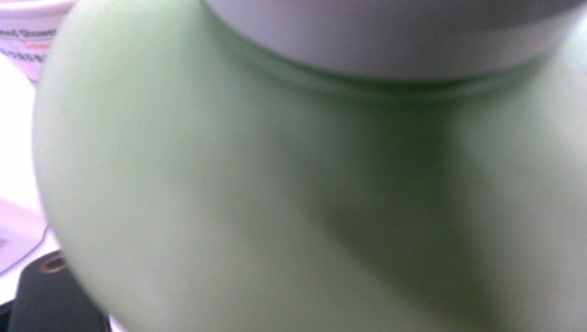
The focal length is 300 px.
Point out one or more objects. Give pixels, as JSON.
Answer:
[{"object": "green bottle", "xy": [291, 208]}]

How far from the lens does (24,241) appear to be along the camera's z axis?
0.197 metres

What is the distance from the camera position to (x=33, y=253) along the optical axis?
0.201m
